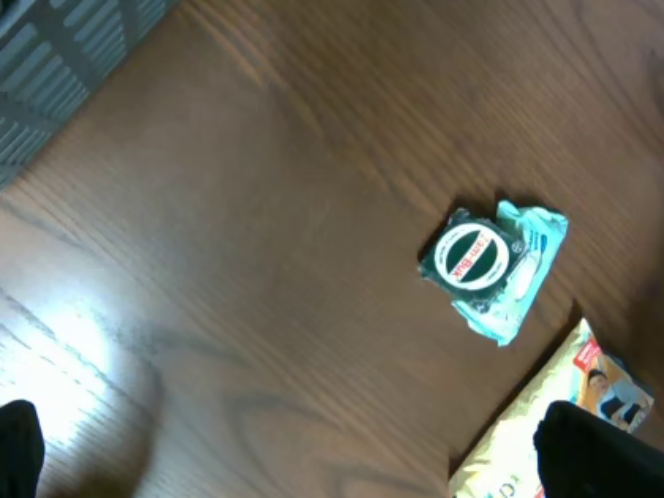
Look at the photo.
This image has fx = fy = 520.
### What forward distance along the gripper's axis separates the fingertips from the teal packet near [500, 256]? Use mm.
293 mm

### How far do I shift left or right to line up with the teal packet near [500, 256]? Use mm.
right 171 mm

